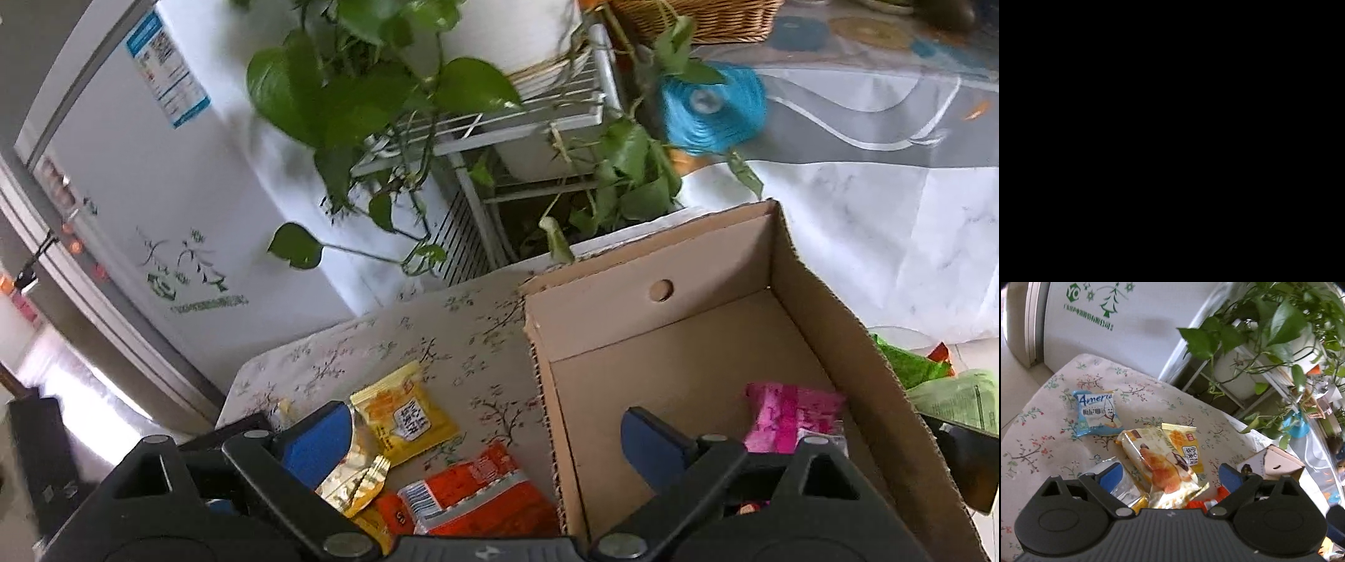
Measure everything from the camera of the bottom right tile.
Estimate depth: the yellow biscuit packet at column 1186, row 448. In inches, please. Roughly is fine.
10 inches
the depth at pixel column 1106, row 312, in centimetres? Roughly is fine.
27 centimetres
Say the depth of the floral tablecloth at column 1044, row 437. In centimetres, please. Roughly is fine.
16 centimetres
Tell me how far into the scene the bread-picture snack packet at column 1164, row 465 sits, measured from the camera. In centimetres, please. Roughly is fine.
16 centimetres
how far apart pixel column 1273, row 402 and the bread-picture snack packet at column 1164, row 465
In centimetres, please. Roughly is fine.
43 centimetres
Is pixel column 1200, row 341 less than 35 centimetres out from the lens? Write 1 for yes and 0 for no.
1
